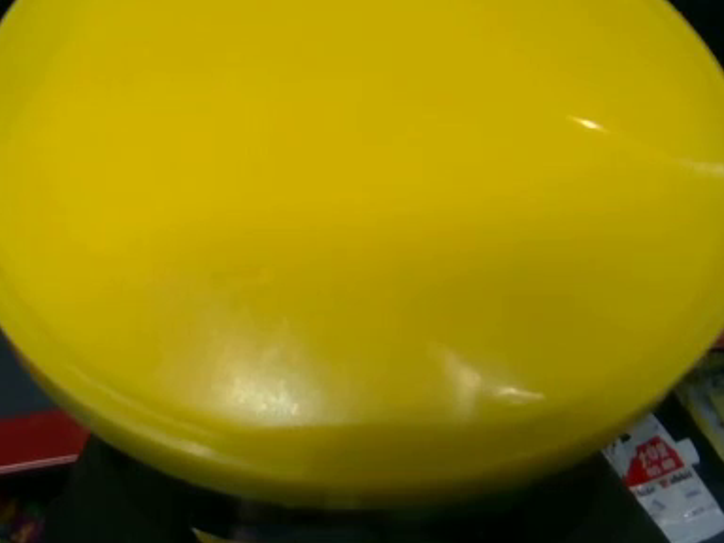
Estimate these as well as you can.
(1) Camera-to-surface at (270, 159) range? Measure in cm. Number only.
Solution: 6.5
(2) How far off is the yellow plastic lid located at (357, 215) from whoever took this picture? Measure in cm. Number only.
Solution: 6.4
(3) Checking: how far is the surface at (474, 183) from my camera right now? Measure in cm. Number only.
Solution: 6.7
